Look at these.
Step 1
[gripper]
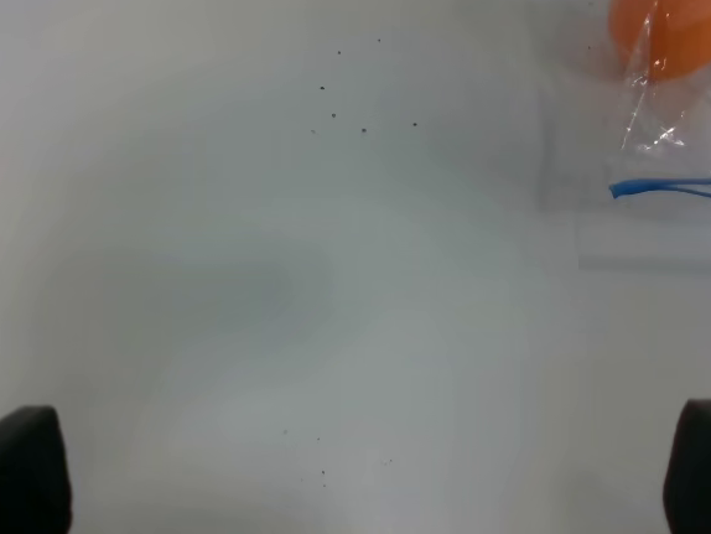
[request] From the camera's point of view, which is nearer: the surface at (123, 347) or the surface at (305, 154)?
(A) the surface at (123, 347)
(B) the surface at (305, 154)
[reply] A
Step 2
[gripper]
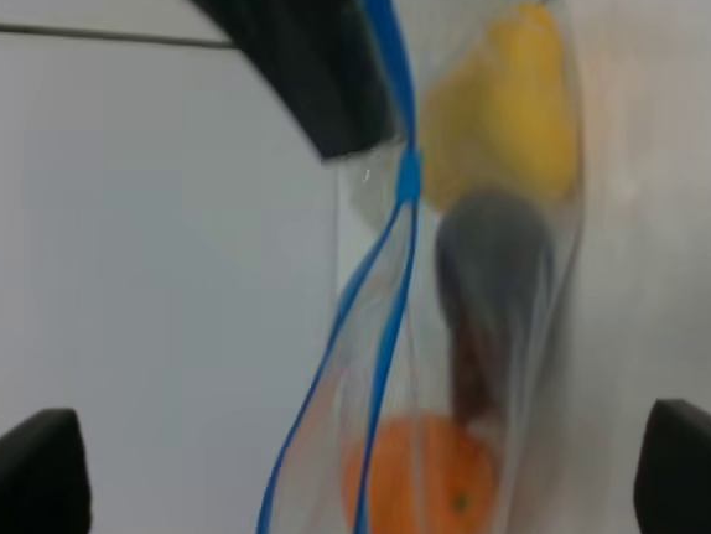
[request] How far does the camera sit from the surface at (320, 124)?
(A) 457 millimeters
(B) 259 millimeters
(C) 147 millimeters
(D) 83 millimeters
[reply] C
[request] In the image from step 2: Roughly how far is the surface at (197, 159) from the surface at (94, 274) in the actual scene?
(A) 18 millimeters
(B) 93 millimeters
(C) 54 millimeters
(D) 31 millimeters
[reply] B
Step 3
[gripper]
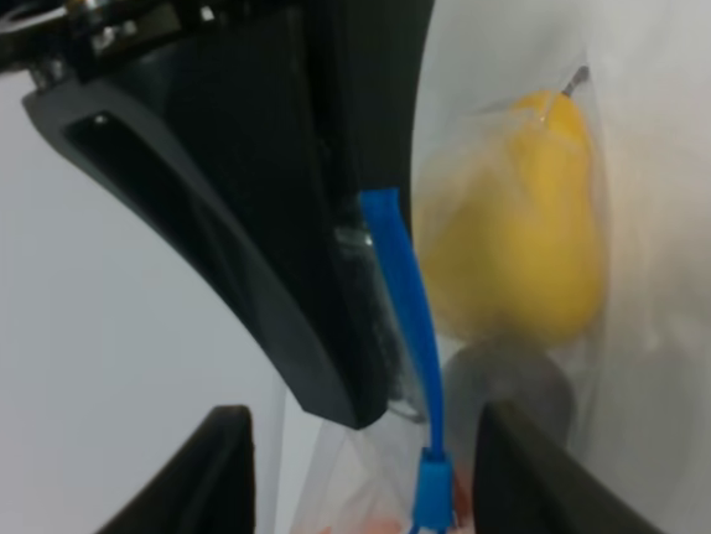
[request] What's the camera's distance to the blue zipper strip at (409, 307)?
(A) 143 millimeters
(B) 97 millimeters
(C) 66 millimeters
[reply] B
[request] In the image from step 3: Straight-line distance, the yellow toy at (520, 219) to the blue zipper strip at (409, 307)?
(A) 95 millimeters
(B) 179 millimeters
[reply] A
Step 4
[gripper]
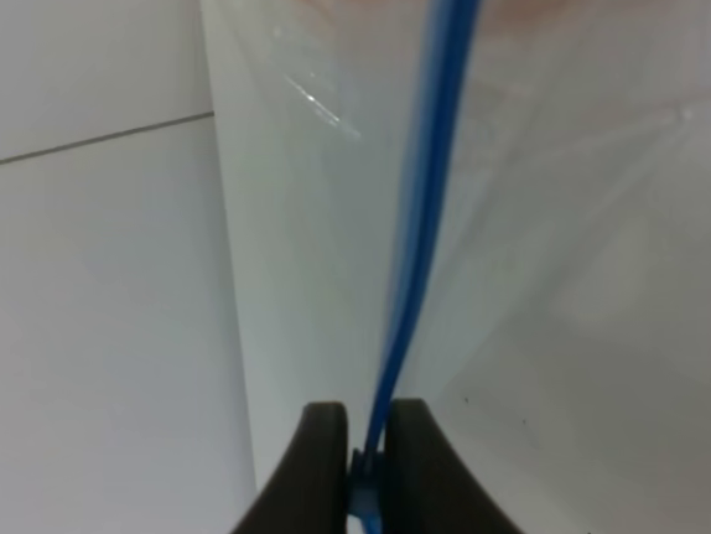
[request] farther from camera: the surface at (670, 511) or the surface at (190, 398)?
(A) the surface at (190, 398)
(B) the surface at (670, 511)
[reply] A
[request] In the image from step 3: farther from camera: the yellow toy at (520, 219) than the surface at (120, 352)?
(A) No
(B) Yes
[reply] A
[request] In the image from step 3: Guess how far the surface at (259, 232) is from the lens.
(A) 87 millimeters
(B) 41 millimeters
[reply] A
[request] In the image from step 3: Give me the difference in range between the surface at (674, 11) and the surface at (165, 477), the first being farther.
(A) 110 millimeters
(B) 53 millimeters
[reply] A
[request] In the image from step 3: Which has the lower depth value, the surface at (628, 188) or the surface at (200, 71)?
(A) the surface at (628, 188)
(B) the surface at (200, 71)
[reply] B
